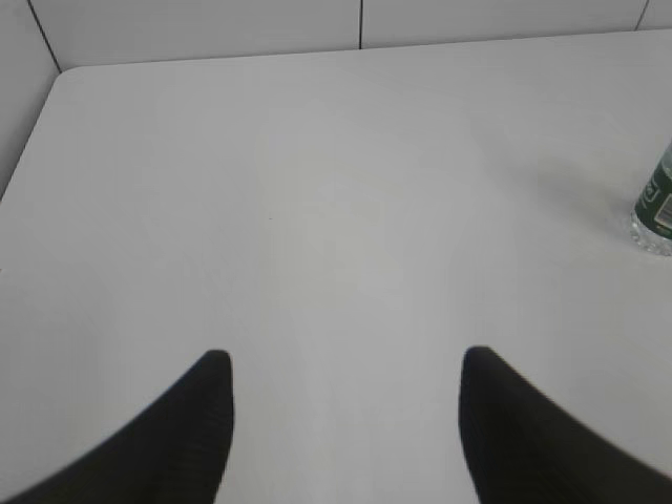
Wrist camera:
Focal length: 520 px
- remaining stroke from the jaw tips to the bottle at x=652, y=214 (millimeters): 312
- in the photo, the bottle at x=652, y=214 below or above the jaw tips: above
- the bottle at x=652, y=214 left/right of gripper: right
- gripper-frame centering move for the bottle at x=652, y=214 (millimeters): right by 257, then down by 63
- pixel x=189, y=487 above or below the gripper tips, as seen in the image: below
